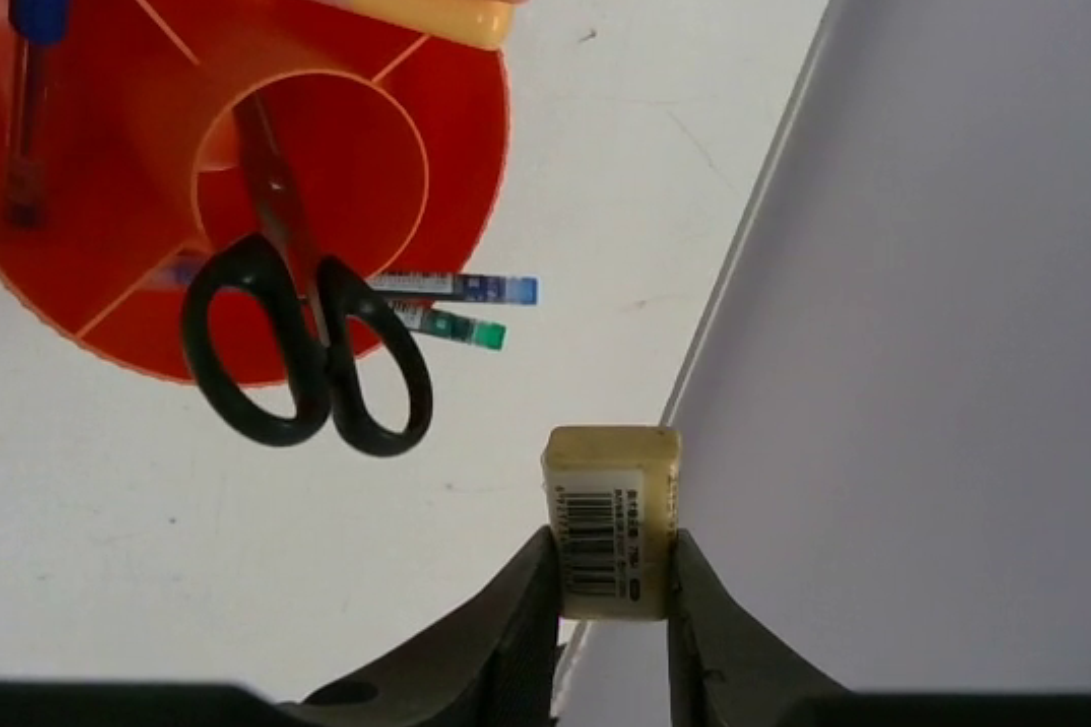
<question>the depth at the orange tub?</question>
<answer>about 0.276 metres</answer>
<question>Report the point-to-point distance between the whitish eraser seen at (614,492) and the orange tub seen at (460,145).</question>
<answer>about 0.195 metres</answer>
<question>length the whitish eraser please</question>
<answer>about 0.033 metres</answer>
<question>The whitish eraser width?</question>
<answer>about 0.021 metres</answer>
